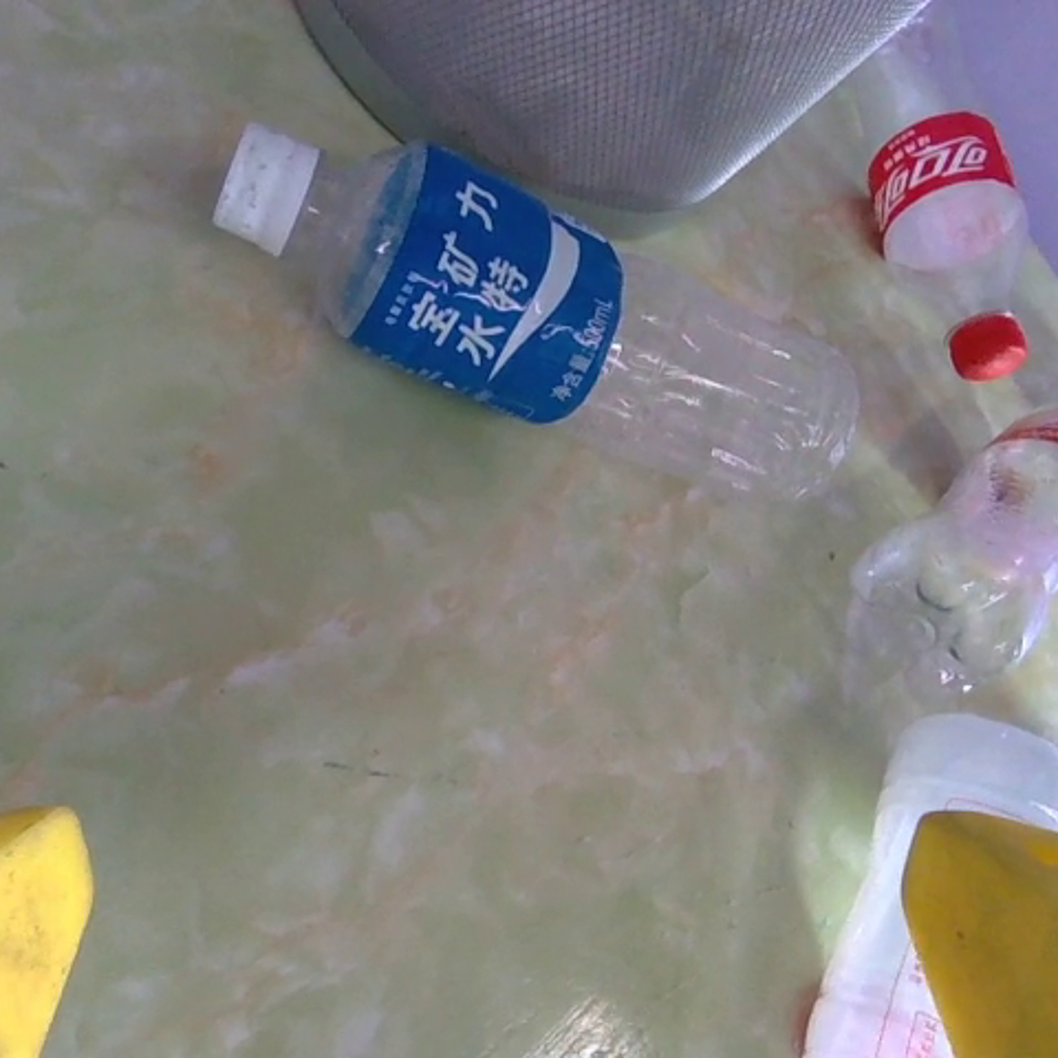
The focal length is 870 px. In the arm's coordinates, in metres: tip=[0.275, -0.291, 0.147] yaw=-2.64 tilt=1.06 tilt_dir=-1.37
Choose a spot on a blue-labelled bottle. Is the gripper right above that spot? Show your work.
Blue-labelled bottle: at (444, 270)
Going straight down, the gripper lands at: (233, 882)
Gap right in the picture ≈ 0.021 m
Gap up in the picture ≈ 0.149 m
Picture right, in the arm's axes = (cos(yaw), sin(yaw)) = (cos(-2.64), sin(-2.64)) = (-0.877, -0.481)
Picture up, in the arm's axes = (-sin(yaw), cos(yaw)) = (0.481, -0.877)
Move = gap right · picture right + gap up · picture up = 0.021 · (-0.877, -0.481) + 0.149 · (0.481, -0.877) = (0.053, -0.141) m
Goal = tip + move = (0.275, -0.291) + (0.053, -0.141) = (0.328, -0.432) m
Length of the move = √(0.053² + (-0.141)²) = 0.151 m
Lined up (within 0.02 m)? 0.151 ≥ 0.02, so no
